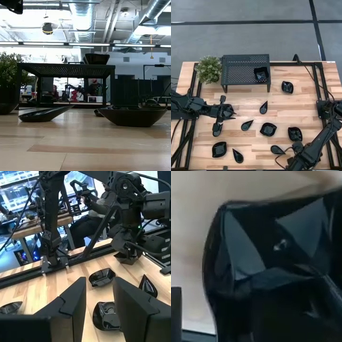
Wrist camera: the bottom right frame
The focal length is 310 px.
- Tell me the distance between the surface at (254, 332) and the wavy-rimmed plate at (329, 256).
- 4.0 centimetres
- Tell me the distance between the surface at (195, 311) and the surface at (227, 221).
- 6.1 centimetres
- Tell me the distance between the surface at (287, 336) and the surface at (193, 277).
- 7.3 centimetres
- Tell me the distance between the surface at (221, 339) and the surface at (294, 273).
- 3.8 centimetres
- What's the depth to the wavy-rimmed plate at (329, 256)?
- 11.9 centimetres
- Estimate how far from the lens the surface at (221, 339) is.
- 12.1 centimetres
